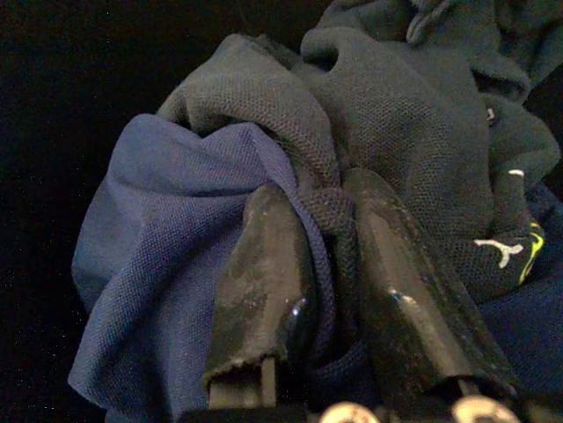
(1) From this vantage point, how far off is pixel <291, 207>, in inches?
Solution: 2.9 inches
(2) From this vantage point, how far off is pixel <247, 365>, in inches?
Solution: 2.1 inches
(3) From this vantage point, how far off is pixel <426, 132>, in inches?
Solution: 3.9 inches
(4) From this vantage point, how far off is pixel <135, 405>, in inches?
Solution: 3.5 inches
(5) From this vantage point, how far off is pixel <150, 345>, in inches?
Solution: 3.5 inches
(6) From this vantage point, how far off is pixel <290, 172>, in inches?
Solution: 3.4 inches
